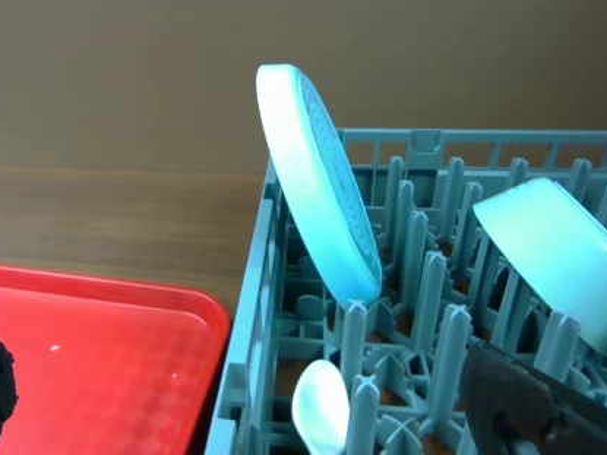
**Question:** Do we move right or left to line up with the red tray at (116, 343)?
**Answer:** left

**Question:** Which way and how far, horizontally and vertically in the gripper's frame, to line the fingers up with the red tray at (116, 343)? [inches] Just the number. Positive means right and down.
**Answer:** -3.7, 7.3

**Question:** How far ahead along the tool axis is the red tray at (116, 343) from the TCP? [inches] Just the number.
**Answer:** 8.2

